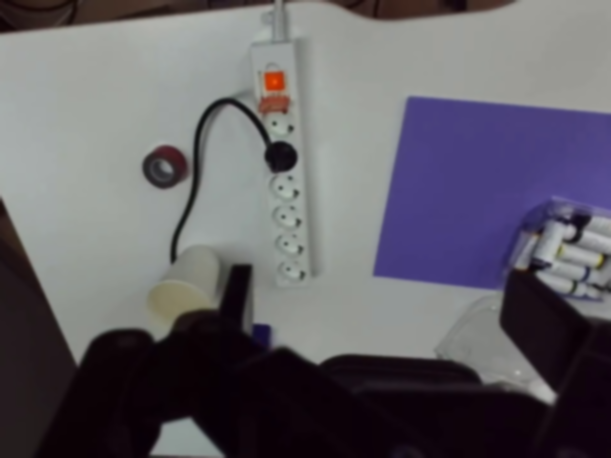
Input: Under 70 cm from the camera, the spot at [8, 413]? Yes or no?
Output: no
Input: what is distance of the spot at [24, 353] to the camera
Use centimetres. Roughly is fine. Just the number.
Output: 145
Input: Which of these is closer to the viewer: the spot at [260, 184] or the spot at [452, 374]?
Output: spot at [260, 184]
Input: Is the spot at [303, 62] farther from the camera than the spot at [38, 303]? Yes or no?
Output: no
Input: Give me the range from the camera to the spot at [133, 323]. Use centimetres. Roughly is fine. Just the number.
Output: 77
